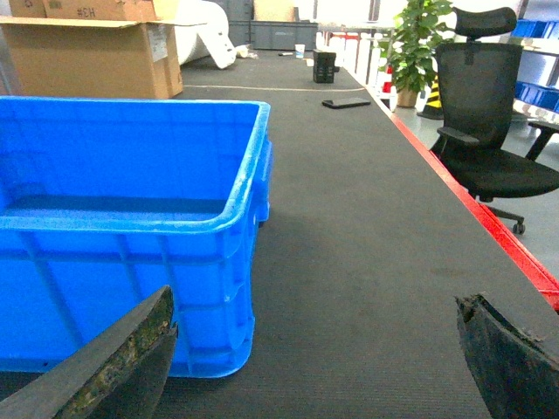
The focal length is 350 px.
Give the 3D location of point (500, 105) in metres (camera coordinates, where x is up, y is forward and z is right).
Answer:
(0.577, 1.797, 1.101)

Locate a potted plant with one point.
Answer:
(414, 44)

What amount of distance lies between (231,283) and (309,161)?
21.66 inches

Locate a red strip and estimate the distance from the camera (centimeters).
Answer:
[489, 227], 54.9 centimeters

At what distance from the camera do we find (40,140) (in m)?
0.524

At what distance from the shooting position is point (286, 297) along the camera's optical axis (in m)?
0.405

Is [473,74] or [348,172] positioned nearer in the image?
[348,172]

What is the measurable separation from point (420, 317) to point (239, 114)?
351mm

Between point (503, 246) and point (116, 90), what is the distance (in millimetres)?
1144

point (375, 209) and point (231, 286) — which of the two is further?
point (375, 209)

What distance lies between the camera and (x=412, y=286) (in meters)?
0.424

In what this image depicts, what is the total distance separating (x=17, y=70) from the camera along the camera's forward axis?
1109 millimetres

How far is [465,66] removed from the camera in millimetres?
1746

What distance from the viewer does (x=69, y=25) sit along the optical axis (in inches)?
38.02

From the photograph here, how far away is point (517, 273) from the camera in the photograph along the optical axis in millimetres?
450

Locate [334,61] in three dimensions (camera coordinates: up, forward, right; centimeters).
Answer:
(66.8, 150.1, 20.5)

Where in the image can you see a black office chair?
(489,113)

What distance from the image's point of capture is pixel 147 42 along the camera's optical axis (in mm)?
1048

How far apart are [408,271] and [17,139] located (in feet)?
1.948

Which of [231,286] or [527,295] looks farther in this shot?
[527,295]
